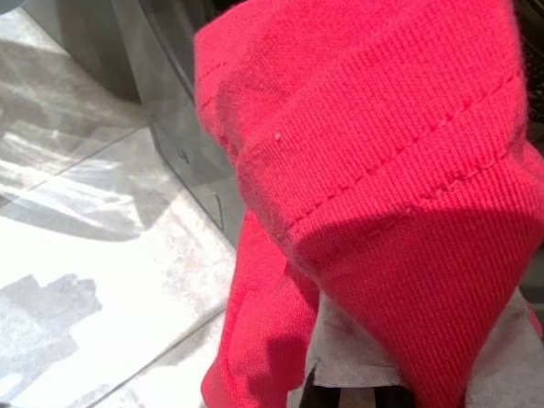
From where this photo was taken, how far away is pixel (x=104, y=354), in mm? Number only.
859

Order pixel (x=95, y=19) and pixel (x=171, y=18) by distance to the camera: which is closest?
pixel (x=171, y=18)

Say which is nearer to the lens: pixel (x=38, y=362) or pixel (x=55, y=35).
pixel (x=38, y=362)

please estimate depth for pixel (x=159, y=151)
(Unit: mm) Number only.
981

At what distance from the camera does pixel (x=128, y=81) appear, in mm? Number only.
992

